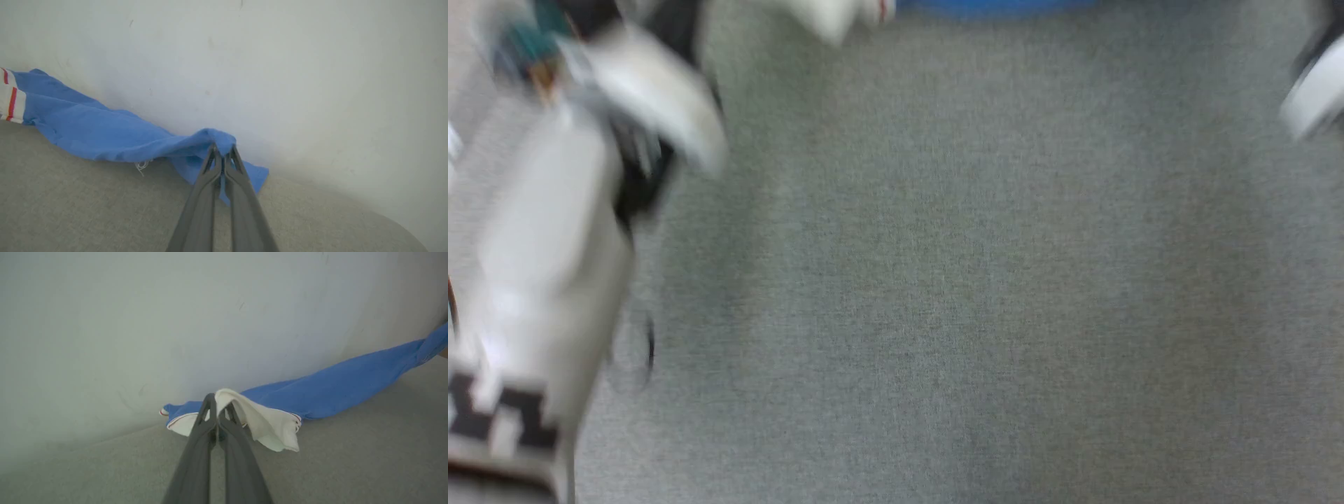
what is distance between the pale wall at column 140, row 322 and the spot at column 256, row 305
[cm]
approximately 20.9 centimeters

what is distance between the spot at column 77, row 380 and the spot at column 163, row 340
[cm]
approximately 16.1 centimeters

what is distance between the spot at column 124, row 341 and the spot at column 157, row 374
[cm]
approximately 8.3 centimeters

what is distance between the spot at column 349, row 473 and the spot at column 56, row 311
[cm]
approximately 41.8 centimeters

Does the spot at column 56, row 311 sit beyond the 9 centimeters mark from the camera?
yes

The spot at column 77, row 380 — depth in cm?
approximately 28.5 centimeters

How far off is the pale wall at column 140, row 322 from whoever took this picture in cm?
approximately 27.0 centimeters

